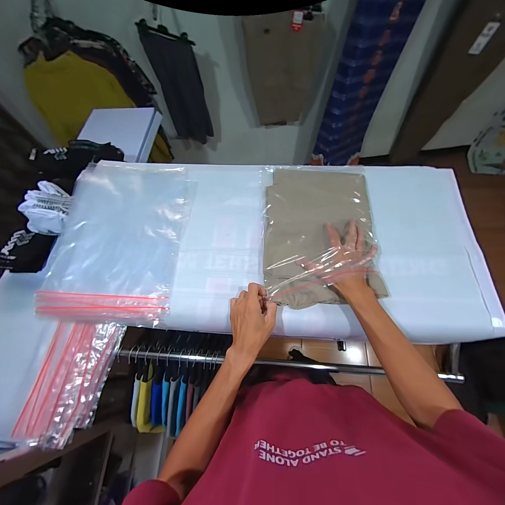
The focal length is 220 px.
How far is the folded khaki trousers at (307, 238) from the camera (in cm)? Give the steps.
Opposite edges: (325, 169), (325, 304)
Physical span ≈ 33.3 cm
Span in the image = 304 - 169 = 135 px
Depth = focal length * physical span / span in the image = 220 * 33.3 / 135 = 54.3 cm
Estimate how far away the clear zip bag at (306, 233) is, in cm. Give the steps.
Opposite edges: (306, 168), (306, 308)
Physical span ≈ 35.1 cm
Span in the image = 308 - 168 = 140 px
Depth = focal length * physical span / span in the image = 220 * 35.1 / 140 = 55.2 cm
